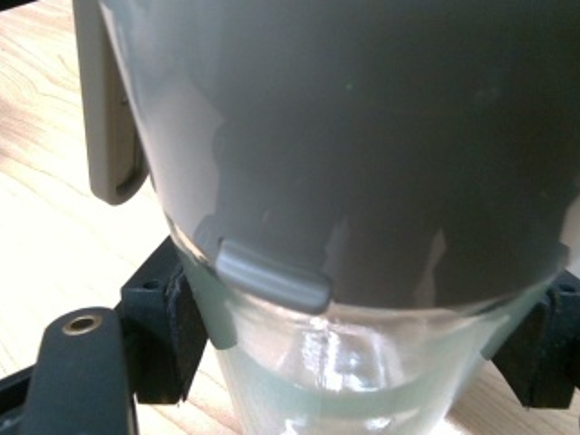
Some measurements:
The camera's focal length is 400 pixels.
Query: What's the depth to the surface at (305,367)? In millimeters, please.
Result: 66 millimetres.
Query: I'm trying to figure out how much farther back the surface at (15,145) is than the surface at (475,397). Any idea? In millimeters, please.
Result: 127 millimetres.
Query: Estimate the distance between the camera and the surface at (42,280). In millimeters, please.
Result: 193 millimetres.
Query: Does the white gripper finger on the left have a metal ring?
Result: It has a brass-coloured ring, but the gripper is black, not white.
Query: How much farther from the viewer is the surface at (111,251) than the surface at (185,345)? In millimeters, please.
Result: 124 millimetres.
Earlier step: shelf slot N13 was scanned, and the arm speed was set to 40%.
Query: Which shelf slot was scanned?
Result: Shelf slot N13 was scanned.
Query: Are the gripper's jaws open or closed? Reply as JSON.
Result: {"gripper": "open"}
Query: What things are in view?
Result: Grey and clear container, black gripper, wooden surface
